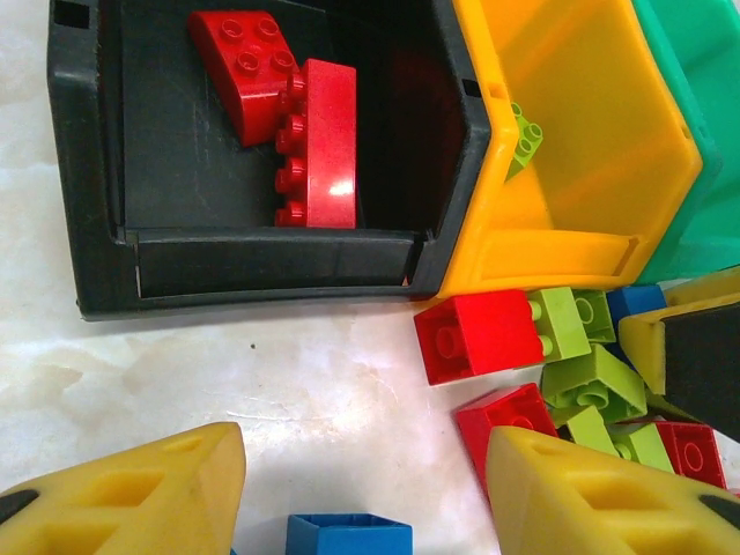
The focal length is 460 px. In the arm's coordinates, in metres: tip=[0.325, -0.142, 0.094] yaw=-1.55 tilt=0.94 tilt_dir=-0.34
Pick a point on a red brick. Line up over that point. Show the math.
Red brick: at (480, 335)
Spot straight below the gripper: (265, 458)
Gap right in the picture ~ 0.072 m
Gap up in the picture ~ 0.046 m
Picture right, in the arm's axes = (cos(yaw), sin(yaw)) = (cos(-1.55), sin(-1.55)) = (0.021, -1.000)
Picture up, in the arm's axes = (-sin(yaw), cos(yaw)) = (1.000, 0.021)
Move = gap right * picture right + gap up * picture up = 0.072 * (0.021, -1.000) + 0.046 * (1.000, 0.021) = (0.048, -0.071) m
Target = tip + move = (0.325, -0.142) + (0.048, -0.071) = (0.373, -0.213) m
Distance to move = sqrt(0.048**2 + (-0.071)**2) = 0.086 m
Lined up before moving (within 0.02 m)? 0.086 >= 0.02, so no
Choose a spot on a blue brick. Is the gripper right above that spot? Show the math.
Blue brick: at (347, 534)
Spot straight below the gripper: (265, 458)
Gap right in the picture ~ 0.018 m
Gap up in the picture ~ -0.022 m
Picture right, in the arm's axes = (cos(yaw), sin(yaw)) = (cos(-1.55), sin(-1.55)) = (0.021, -1.000)
Picture up, in the arm's axes = (-sin(yaw), cos(yaw)) = (1.000, 0.021)
Move = gap right * picture right + gap up * picture up = 0.018 * (0.021, -1.000) + (-0.022) * (1.000, 0.021) = (-0.022, -0.018) m
Target = tip + move = (0.325, -0.142) + (-0.022, -0.018) = (0.303, -0.160) m
Distance to move = sqrt((-0.022)**2 + (-0.018)**2) = 0.028 m
Lined up (within 0.02 m)? 0.028 >= 0.02, so no
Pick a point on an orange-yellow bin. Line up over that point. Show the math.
Orange-yellow bin: at (578, 139)
Spot straight below the gripper: (265, 458)
Gap right in the picture ~ 0.144 m
Gap up in the picture ~ 0.163 m
Picture right, in the arm's axes = (cos(yaw), sin(yaw)) = (cos(-1.55), sin(-1.55)) = (0.021, -1.000)
Picture up, in the arm's axes = (-sin(yaw), cos(yaw)) = (1.000, 0.021)
Move = gap right * picture right + gap up * picture up = 0.144 * (0.021, -1.000) + 0.163 * (1.000, 0.021) = (0.166, -0.141) m
Target = tip + move = (0.325, -0.142) + (0.166, -0.141) = (0.491, -0.283) m
Distance to move = sqrt(0.166**2 + (-0.141)**2) = 0.218 m
Lined up before moving (within 0.02 m)? 0.218 >= 0.02, so no
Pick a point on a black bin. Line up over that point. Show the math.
Black bin: at (87, 174)
Spot straight below the gripper: (265, 458)
Gap right in the picture ~ -0.066 m
Gap up in the picture ~ 0.059 m
Picture right, in the arm's axes = (cos(yaw), sin(yaw)) = (cos(-1.55), sin(-1.55)) = (0.021, -1.000)
Picture up, in the arm's axes = (-sin(yaw), cos(yaw)) = (1.000, 0.021)
Move = gap right * picture right + gap up * picture up = -0.066 * (0.021, -1.000) + 0.059 * (1.000, 0.021) = (0.058, 0.067) m
Target = tip + move = (0.325, -0.142) + (0.058, 0.067) = (0.383, -0.075) m
Distance to move = sqrt(0.058**2 + 0.067**2) = 0.089 m
Lined up before moving (within 0.02 m)? 0.089 >= 0.02, so no
